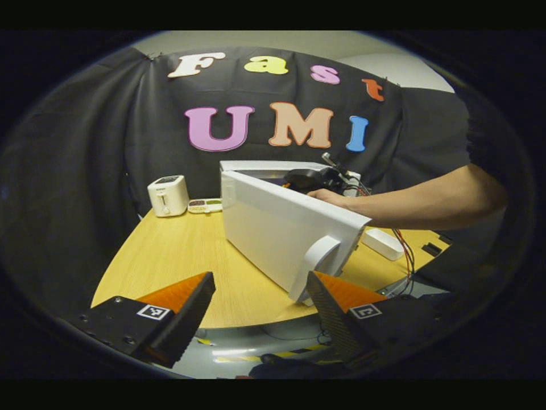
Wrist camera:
sensor-to-spot at pixel (158, 119) distance:
60.4 centimetres.
depth of the spot at pixel (364, 200):
28.2 centimetres.
the spot at pixel (383, 107) distance from viewpoint:
87.2 centimetres.
the spot at pixel (387, 181) farther than the spot at pixel (191, 260) by:
63.6 centimetres.
range the spot at pixel (158, 119) to the spot at pixel (383, 107):
130.1 centimetres.
the spot at pixel (368, 234) camera range:
50.4 centimetres.
the spot at pixel (162, 155) camera range:
68.8 centimetres.
